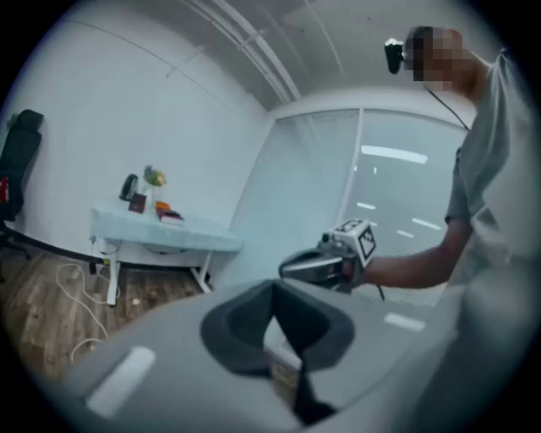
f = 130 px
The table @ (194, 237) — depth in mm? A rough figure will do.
876 mm

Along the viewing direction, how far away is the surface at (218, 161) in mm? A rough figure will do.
1403 mm

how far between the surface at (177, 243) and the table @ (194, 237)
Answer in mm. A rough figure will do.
139 mm

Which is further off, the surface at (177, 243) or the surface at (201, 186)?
the surface at (201, 186)

